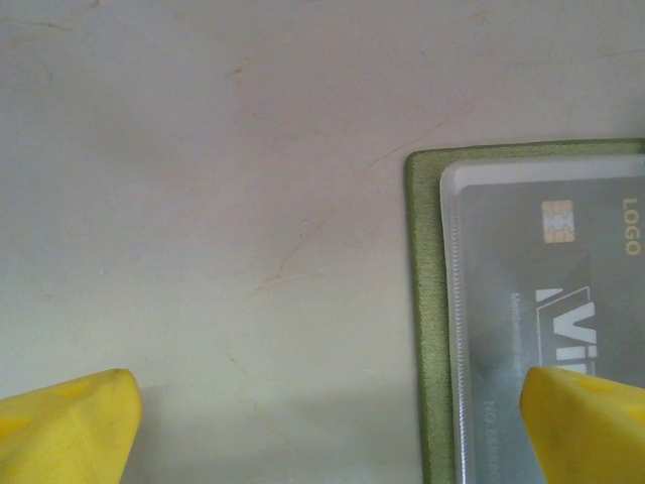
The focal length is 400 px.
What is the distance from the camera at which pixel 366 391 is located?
0.110 meters

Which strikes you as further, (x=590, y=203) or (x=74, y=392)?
(x=590, y=203)

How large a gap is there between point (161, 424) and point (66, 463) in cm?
3.9

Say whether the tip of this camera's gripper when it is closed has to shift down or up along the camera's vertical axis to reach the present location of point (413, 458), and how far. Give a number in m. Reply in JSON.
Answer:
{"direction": "down", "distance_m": 0.026}

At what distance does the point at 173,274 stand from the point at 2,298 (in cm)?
4.6

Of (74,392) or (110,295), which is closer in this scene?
(74,392)

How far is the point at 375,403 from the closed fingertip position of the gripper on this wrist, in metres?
0.023

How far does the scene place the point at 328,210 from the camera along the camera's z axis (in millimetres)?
110

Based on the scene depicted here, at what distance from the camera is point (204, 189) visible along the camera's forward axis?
0.109 m

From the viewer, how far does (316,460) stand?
10.9 centimetres

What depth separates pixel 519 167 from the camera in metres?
0.112

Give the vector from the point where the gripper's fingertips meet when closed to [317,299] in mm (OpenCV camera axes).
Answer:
(-3, -19, 16)

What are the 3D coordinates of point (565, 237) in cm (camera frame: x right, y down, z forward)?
(6.7, -0.1, 10.8)

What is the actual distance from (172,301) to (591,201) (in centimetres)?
11.8

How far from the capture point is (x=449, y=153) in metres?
0.112

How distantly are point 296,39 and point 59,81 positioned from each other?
6.6 centimetres

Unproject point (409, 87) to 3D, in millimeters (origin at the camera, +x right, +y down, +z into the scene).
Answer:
(25, -44, 112)

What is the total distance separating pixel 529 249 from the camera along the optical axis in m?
0.108

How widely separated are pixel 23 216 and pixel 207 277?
5.2 centimetres

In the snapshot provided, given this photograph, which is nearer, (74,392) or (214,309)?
(74,392)

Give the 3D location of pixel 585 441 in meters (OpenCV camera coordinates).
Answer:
(0.048, 0.037, 0.072)

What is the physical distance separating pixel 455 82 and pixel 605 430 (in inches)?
3.58

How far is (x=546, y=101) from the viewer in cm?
11.4

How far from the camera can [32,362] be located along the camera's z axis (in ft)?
0.348

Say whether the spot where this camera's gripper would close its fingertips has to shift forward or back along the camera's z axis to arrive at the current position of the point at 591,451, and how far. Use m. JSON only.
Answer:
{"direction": "back", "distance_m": 0.023}
